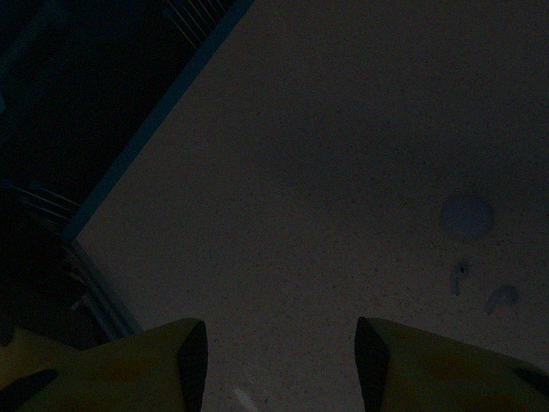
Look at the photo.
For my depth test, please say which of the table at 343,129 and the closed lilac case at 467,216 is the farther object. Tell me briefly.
My answer is the table.
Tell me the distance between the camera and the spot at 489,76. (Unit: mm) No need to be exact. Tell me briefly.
Estimated at 411 millimetres.
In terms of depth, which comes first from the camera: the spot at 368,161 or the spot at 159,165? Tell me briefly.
The spot at 368,161, I think.
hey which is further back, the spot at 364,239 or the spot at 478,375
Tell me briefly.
Farther: the spot at 364,239
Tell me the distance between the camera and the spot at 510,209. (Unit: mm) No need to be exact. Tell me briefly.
I'd estimate 343 millimetres.
